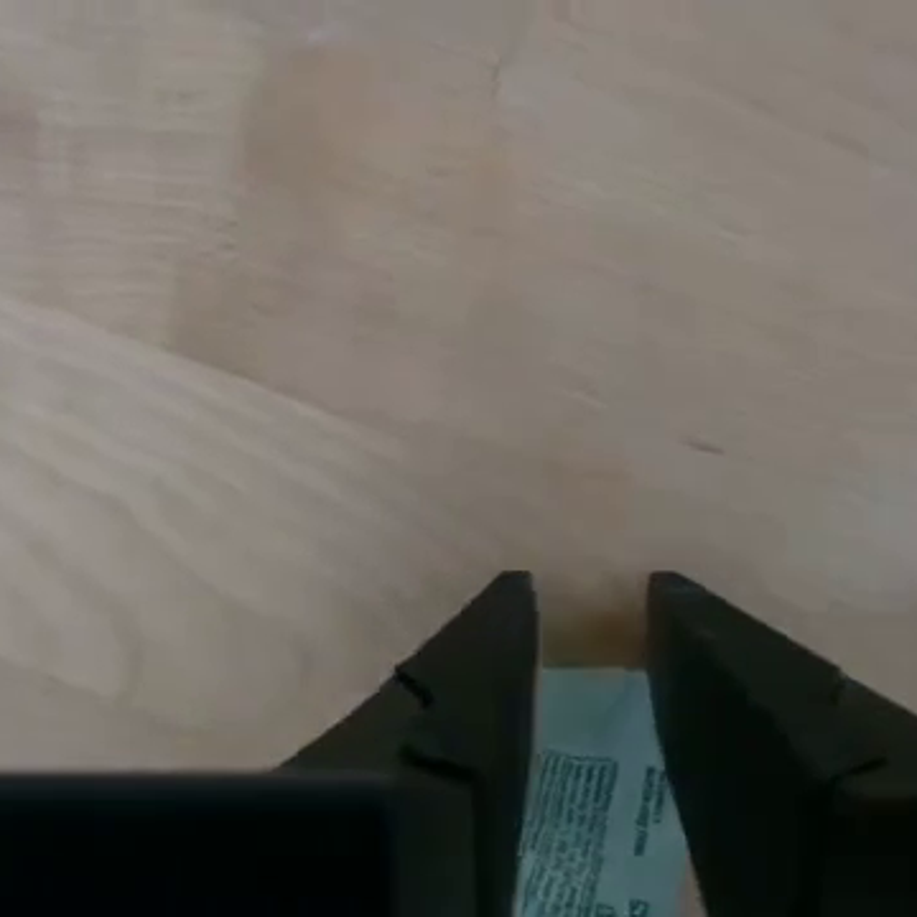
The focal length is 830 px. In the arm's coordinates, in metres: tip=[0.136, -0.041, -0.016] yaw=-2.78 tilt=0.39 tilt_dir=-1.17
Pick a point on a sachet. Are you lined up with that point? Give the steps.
Sachet: pixel (584, 803)
Spot straight below the gripper: (586, 608)
Error right in the picture ~ -0.001 m
Error up in the picture ~ -0.024 m
Picture right, in the arm's axes = (cos(yaw), sin(yaw)) = (cos(-2.78), sin(-2.78)) = (-0.935, -0.354)
Picture up, in the arm's axes = (-sin(yaw), cos(yaw)) = (0.354, -0.935)
Move = error right * picture right + error up * picture up = -0.001 * (-0.935, -0.354) + (-0.024) * (0.354, -0.935) = (-0.008, 0.023) m
Goal = tip + move = (0.136, -0.041) + (-0.008, 0.023) = (0.128, -0.018) m
Length of the move = sqrt((-0.008)**2 + 0.023**2) = 0.024 m
Lined up (within 0.02 m)? 0.024 >= 0.02, so no
